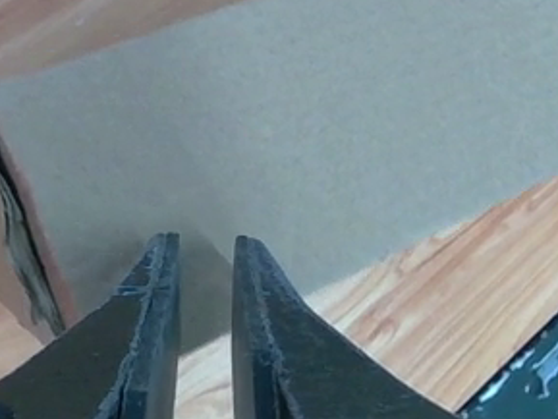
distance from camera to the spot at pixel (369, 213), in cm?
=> That's 16.8 cm.
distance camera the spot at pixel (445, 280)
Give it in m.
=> Around 0.416 m.
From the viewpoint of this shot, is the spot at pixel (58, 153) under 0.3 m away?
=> Yep
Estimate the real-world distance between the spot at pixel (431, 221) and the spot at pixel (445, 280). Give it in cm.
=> I'd say 25.0 cm.
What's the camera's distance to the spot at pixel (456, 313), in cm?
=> I'd say 41.9 cm.
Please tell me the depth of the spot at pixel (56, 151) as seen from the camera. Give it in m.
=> Around 0.152 m.
